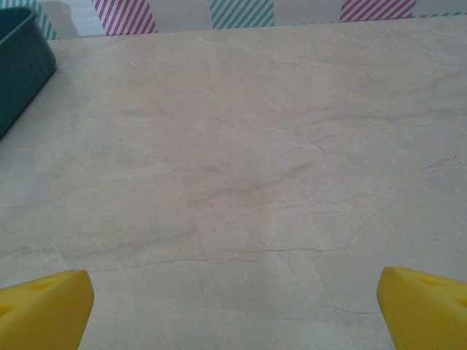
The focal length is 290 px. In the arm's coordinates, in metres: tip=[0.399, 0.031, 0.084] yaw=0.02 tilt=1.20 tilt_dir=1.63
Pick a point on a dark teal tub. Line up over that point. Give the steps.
Dark teal tub: at (22, 59)
Going straight down, the gripper lands at: (250, 338)
Gap right in the image ≈ -0.231 m
Gap up in the image ≈ 0.266 m
Image right, in the arm's axes = (cos(yaw), sin(yaw)) = (cos(0.02), sin(0.02)) = (1.000, 0.020)
Image up, in the arm's axes = (-sin(yaw), cos(yaw)) = (-0.020, 1.000)
Move = gap right × image right + gap up × image up = -0.231 × (1.000, 0.020) + 0.266 × (-0.020, 1.000) = (-0.236, 0.261) m
New position = tip + move = (0.399, 0.031) + (-0.236, 0.261) = (0.163, 0.292) m
Length of the move = √((-0.236)² + 0.261²) = 0.352 m
Lined up to begin with (within 0.02 m)? 0.352 ≥ 0.02, so no
